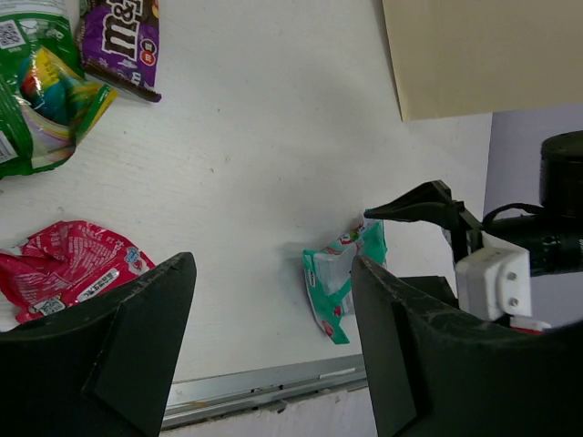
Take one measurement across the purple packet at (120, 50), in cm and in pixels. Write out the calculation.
Actual size ~ 5.4 cm
Edges: (80, 50), (158, 50)
Size in the image = 158 - 80 = 78 px
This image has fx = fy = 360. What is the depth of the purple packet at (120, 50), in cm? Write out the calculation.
Depth = focal length * actual size / size in the image = 360 * 5.4 / 78 = 24.9 cm
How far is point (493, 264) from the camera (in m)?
0.249
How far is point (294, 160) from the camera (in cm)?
39.2
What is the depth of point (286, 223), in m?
0.387
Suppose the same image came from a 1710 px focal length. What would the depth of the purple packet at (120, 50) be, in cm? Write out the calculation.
Depth = focal length * actual size / size in the image = 1710 * 5.4 / 78 = 118.4 cm
